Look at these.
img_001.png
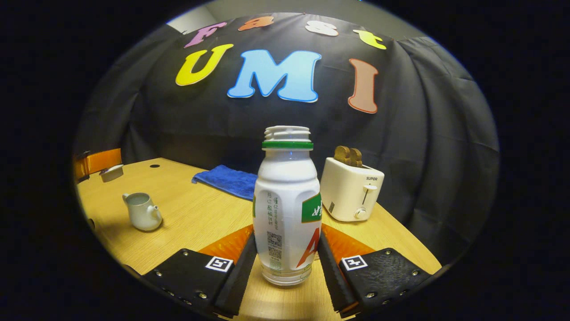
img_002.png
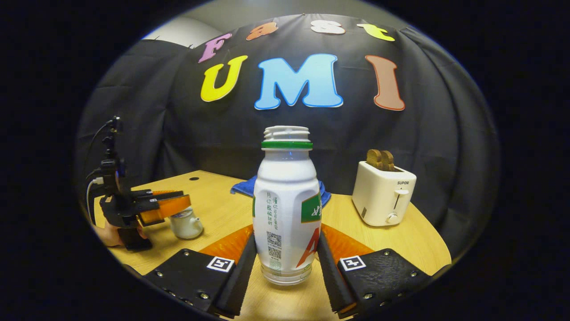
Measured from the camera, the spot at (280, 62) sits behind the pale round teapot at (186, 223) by 25 cm.
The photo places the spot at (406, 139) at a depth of 40 cm.
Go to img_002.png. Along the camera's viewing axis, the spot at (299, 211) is 8 cm out.
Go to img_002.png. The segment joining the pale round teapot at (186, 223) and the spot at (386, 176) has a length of 44 cm.
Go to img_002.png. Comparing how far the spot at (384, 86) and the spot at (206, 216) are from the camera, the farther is the spot at (384, 86).
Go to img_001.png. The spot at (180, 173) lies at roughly 48 cm from the camera.
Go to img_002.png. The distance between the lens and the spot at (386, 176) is 26 cm.
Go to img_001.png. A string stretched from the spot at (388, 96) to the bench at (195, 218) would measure 86 cm.
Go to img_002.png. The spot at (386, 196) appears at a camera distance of 26 cm.
